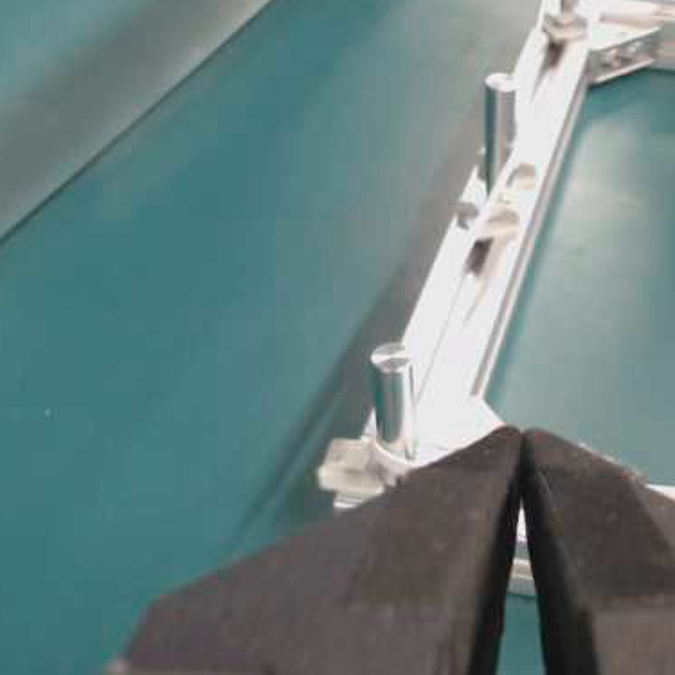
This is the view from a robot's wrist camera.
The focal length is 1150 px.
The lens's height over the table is 12in.
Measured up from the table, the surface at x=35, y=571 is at 0in.
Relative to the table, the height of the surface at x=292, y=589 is 10in.
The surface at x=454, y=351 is 1in above the table.
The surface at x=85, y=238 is 0in above the table.
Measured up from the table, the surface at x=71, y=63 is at 1in.
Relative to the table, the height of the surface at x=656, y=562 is 9in.
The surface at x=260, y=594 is 10in above the table.
